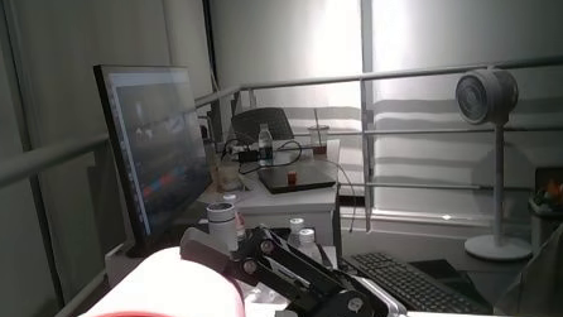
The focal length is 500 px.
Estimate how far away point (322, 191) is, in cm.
152.8
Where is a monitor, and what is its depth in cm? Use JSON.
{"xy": [150, 110], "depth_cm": 111.3}
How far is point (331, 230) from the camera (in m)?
1.417
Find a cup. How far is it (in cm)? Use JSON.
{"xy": [172, 302], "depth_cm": 14.7}
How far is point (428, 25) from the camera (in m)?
2.685
